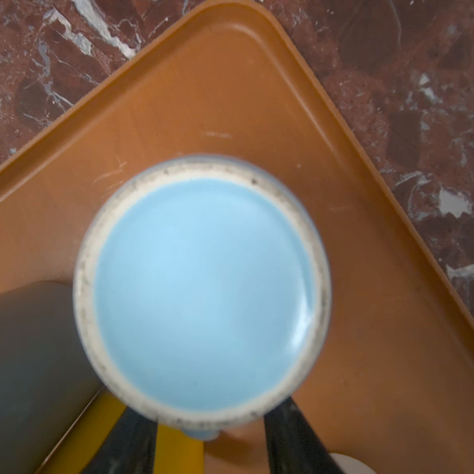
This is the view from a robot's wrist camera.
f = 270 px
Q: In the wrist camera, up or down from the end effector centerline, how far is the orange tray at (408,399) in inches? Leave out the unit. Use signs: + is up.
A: -2.6
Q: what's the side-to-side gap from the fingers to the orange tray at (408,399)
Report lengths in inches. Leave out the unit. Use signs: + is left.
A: -4.9
